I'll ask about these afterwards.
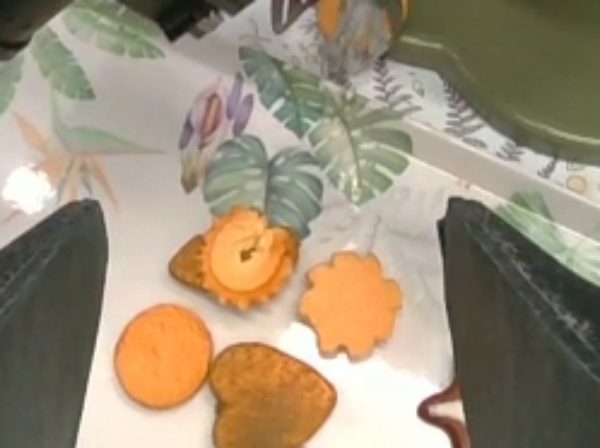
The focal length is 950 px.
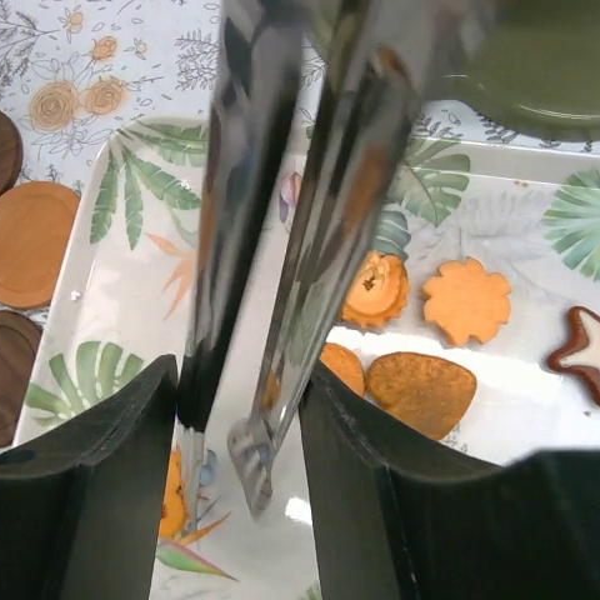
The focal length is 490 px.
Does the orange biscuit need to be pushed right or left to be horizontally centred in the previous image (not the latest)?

right

